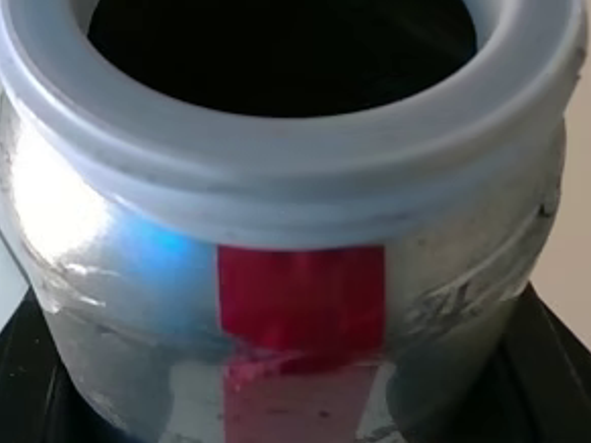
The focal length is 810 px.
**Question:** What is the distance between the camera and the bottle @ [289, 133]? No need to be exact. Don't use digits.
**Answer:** two inches

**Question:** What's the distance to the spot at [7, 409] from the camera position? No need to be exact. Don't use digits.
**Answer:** three inches

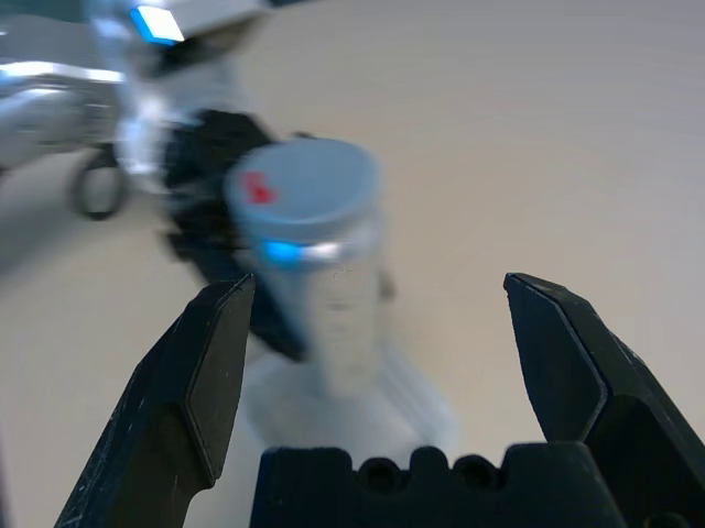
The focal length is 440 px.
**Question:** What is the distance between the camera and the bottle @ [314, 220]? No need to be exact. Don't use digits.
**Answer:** six inches

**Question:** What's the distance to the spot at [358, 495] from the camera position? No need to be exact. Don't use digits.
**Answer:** two inches

